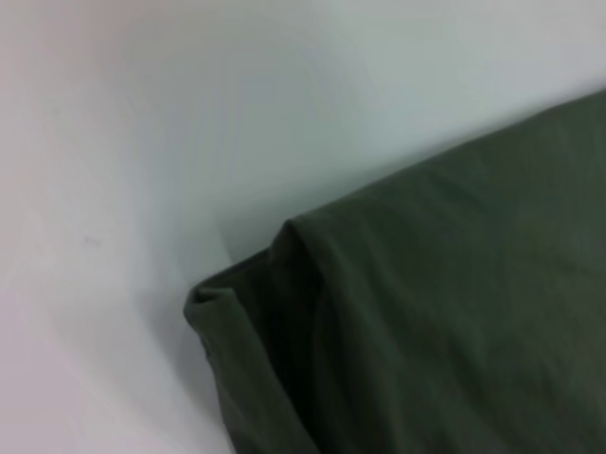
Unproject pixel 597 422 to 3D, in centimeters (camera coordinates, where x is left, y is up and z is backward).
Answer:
(-12.4, -7.9, -24.0)

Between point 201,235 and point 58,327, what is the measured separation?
0.189 feet

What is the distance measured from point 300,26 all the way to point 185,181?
0.335 feet

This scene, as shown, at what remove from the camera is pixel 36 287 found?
7.16 inches

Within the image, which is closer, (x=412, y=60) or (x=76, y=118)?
(x=76, y=118)

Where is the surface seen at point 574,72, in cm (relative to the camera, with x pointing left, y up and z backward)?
(-17.2, 9.9, -36.1)

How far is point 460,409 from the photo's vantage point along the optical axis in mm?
207

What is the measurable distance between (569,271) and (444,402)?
0.11 m

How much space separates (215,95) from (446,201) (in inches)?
4.14

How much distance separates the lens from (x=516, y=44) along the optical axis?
1.123 ft

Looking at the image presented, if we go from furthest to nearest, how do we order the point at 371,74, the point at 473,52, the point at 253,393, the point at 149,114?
1. the point at 473,52
2. the point at 371,74
3. the point at 149,114
4. the point at 253,393

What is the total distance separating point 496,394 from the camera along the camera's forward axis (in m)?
0.22

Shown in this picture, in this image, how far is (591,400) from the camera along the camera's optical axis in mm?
244

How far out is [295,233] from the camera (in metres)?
0.19

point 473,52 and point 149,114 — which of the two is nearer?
point 149,114

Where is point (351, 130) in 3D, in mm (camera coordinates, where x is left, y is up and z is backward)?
(-25, 46, -262)

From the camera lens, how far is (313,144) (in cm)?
24.9

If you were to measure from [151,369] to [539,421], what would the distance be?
15.0 centimetres

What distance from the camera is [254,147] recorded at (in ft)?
0.77

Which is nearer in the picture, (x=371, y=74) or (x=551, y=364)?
(x=551, y=364)

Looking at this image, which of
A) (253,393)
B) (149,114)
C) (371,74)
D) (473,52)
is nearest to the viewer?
(253,393)

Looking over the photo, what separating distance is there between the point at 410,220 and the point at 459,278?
0.03 meters

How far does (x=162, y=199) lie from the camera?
8.26 inches
